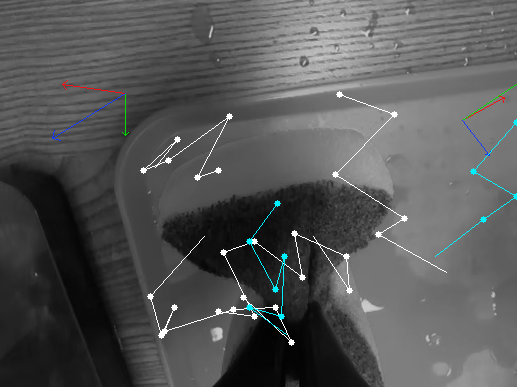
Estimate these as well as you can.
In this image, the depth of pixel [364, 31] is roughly twenty-one centimetres.
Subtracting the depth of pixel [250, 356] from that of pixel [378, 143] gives sixteen centimetres.
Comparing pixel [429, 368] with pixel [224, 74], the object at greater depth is pixel [429, 368].
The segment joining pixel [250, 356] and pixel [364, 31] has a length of twenty centimetres.
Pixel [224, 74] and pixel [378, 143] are eleven centimetres apart.
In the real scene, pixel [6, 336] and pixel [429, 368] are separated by thirty-one centimetres, point to point.
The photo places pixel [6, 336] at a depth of twenty-five centimetres.
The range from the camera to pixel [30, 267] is twenty-four centimetres.
